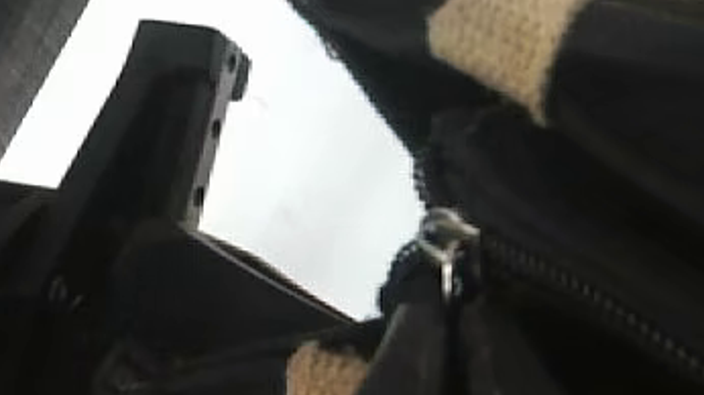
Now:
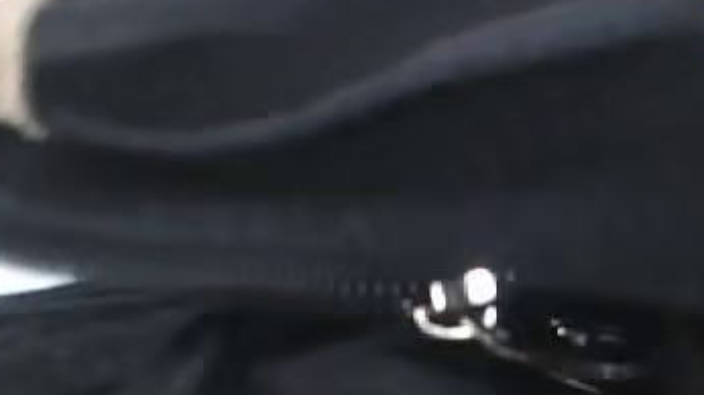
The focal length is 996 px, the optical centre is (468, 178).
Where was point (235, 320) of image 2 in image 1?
on the gripper
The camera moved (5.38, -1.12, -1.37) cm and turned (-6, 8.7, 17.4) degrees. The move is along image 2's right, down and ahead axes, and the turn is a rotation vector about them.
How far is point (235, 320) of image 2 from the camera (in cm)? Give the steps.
Match in image 1: it moves with the camera, so can't triangulate
Depth ~ 11.3 cm
